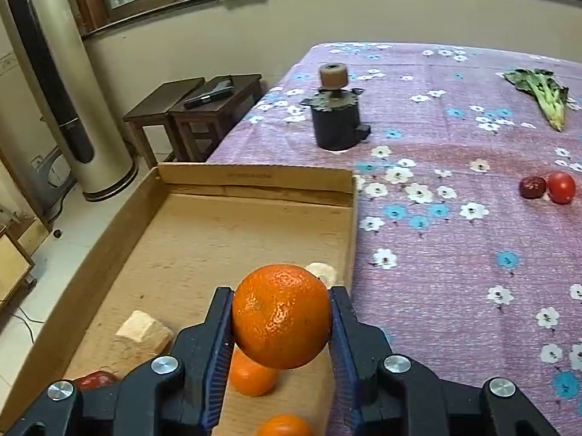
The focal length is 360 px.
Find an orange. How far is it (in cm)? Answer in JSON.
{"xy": [282, 317], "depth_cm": 9.8}
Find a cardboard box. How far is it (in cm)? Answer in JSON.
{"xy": [196, 226], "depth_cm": 32.6}
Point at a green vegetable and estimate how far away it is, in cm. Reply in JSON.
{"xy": [548, 92], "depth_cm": 38.2}
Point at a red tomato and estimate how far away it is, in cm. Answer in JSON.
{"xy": [560, 185], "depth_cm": 25.6}
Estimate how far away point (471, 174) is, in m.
0.322
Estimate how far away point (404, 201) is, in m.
0.318
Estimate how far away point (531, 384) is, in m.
0.164
